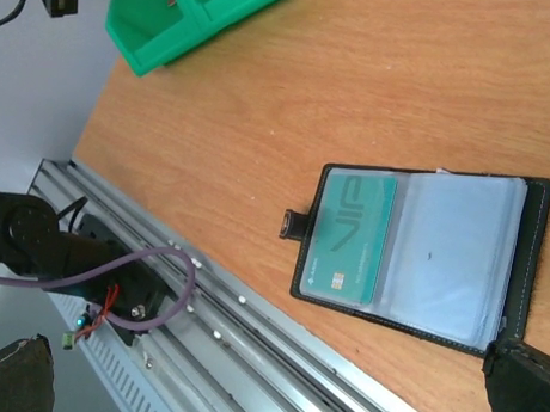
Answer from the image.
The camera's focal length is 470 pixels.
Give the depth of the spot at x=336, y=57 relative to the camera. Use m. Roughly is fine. ~0.39 meters
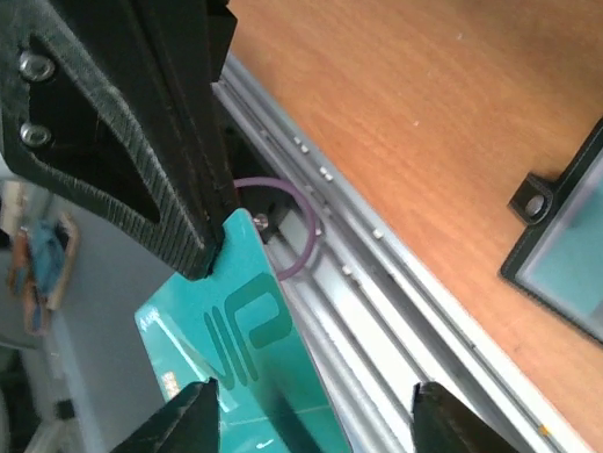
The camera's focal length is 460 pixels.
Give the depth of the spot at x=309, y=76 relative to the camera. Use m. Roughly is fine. ~0.39 meters
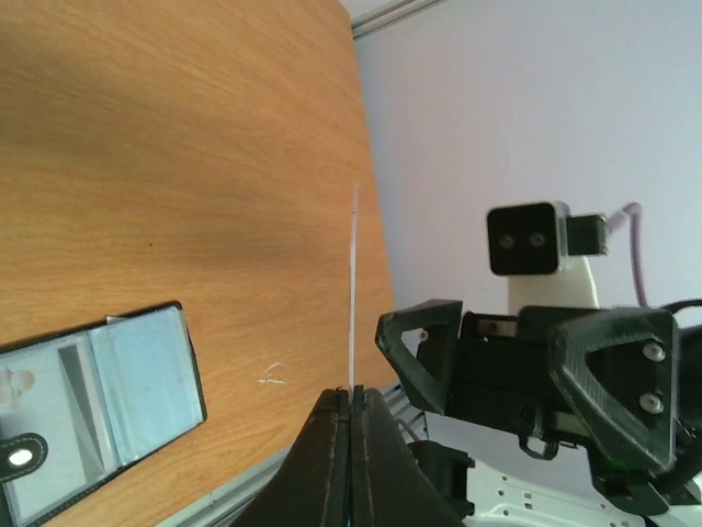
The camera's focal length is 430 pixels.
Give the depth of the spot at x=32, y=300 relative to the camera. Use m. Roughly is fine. ~0.26 meters
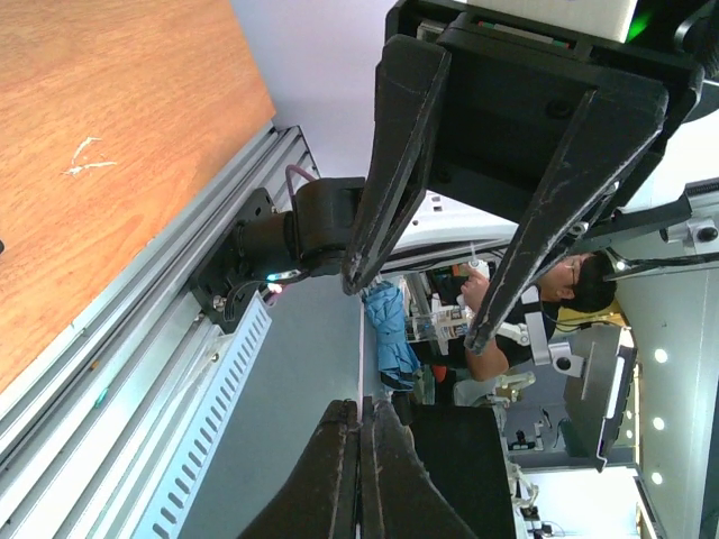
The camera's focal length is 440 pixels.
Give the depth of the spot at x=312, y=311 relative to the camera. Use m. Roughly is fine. ~0.62 meters
